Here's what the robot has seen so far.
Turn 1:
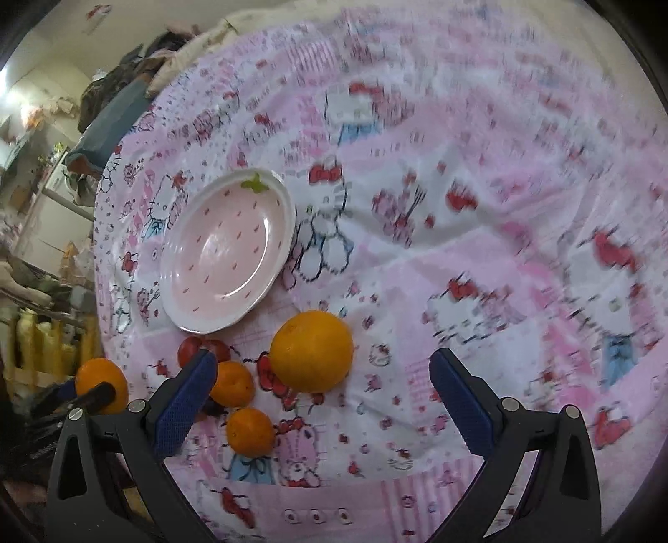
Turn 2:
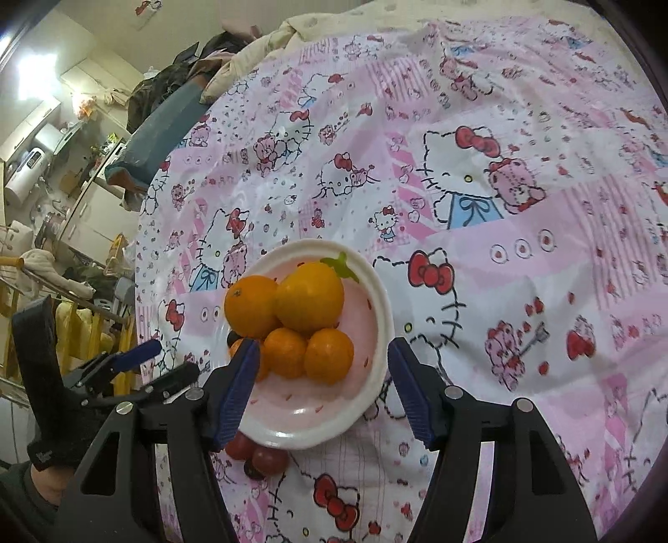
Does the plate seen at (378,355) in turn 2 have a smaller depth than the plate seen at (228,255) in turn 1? Yes.
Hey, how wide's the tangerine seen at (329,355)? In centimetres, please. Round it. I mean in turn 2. 4 cm.
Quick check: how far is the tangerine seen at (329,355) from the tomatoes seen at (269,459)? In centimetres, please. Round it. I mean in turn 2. 11 cm.
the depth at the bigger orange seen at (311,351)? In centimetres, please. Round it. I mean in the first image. 16 cm.
